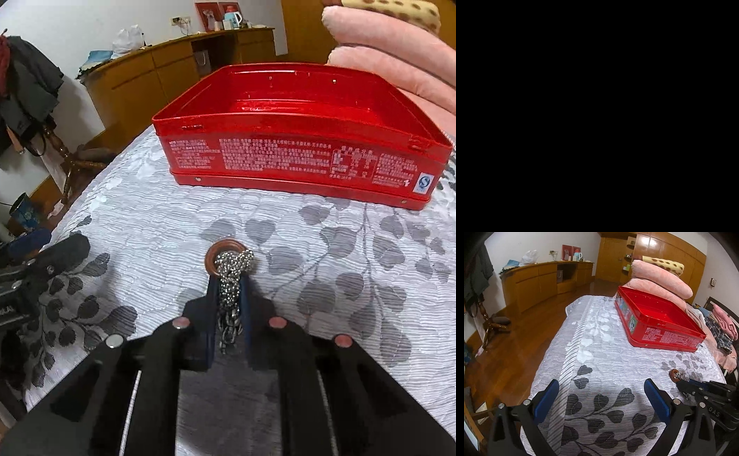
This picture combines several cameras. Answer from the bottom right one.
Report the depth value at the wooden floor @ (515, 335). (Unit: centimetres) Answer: 84.0 cm.
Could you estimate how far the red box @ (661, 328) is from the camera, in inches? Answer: 6.7 in.
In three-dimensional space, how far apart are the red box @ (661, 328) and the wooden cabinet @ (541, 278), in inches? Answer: 62.4 in.
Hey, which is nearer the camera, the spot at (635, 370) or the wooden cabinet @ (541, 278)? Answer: The spot at (635, 370).
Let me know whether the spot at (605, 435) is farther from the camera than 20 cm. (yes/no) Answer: No.
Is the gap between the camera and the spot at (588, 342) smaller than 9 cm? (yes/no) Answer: No.
